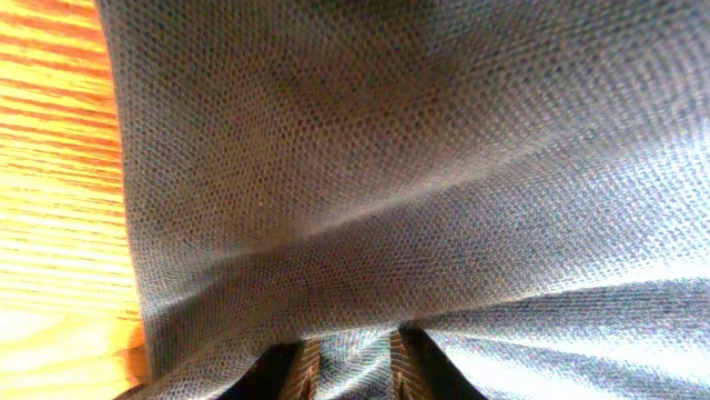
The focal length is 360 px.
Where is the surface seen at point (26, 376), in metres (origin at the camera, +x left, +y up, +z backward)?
(0.096, -0.051, -0.104)

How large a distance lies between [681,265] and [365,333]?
0.07m

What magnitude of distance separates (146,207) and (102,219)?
0.42 inches

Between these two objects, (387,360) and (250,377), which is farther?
(387,360)

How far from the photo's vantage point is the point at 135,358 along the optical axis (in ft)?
0.33

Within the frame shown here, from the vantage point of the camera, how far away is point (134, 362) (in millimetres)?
101

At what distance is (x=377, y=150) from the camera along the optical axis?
68mm

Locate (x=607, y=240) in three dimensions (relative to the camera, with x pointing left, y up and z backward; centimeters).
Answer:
(-5.5, -0.9, -7.8)

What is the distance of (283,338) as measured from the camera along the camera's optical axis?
7.5cm

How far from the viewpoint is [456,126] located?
0.07 meters

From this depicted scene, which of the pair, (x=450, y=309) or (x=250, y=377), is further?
(x=450, y=309)

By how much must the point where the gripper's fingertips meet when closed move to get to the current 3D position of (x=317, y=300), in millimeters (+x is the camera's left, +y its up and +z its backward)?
(8, 10, 11)

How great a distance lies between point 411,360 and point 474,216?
0.107 ft

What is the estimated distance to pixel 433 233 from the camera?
8.0 cm

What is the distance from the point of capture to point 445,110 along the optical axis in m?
0.07

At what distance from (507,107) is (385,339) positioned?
63 mm

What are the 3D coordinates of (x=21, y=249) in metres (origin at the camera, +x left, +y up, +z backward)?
(0.073, -0.011, -0.078)

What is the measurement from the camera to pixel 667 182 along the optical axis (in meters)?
0.07

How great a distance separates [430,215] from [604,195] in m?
0.04

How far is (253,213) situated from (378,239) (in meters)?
0.03

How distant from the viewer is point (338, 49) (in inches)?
2.43

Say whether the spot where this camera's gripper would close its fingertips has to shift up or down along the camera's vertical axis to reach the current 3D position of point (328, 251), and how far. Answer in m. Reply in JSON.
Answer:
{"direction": "up", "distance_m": 0.022}

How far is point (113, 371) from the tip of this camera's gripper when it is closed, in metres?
0.07

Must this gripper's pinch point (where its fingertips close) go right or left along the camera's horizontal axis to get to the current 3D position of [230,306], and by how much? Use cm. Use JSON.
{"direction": "left", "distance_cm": 3.0}
